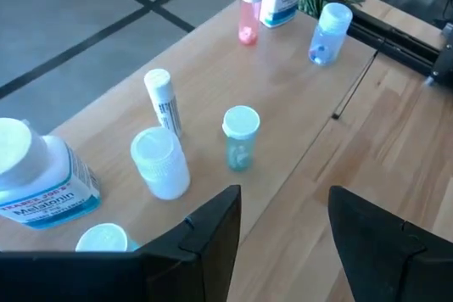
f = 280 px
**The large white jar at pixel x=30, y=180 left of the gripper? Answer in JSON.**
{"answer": true}

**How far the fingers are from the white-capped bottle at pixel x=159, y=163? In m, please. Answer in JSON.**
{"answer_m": 0.103}

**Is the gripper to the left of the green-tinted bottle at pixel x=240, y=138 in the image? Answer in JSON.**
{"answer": false}

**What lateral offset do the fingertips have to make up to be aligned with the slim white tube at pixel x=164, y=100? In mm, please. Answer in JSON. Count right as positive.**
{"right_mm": -86}

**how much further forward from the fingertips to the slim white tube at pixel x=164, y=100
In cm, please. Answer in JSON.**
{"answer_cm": 11.0}

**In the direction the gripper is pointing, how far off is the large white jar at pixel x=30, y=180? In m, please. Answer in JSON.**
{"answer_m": 0.045}

